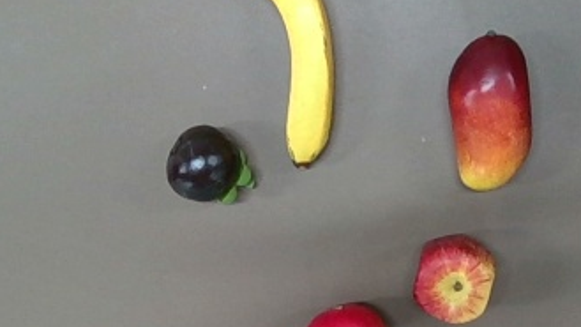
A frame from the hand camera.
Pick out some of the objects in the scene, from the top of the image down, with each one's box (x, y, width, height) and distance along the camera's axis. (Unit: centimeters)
- red mango: [449, 30, 83, 161], 51.0 cm
- red apple: [413, 233, 83, 90], 53.7 cm

